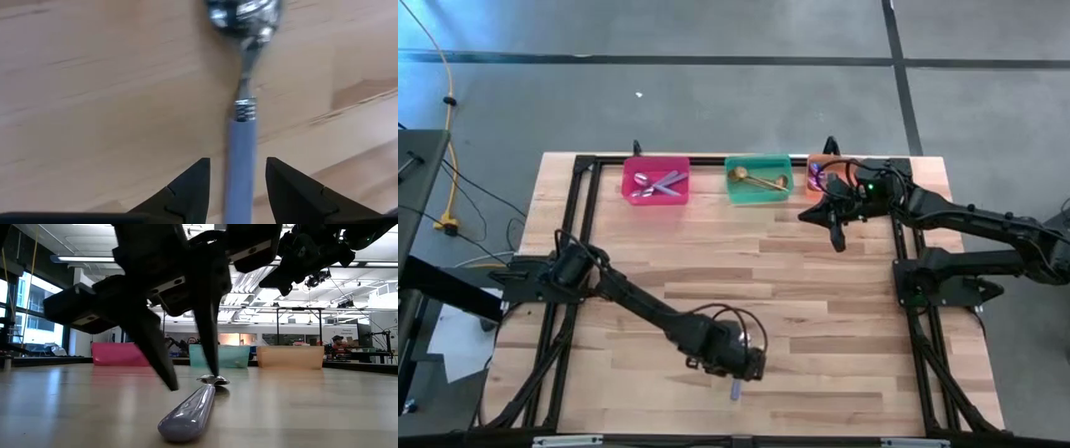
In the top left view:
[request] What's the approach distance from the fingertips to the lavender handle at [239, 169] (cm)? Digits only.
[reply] 0.5
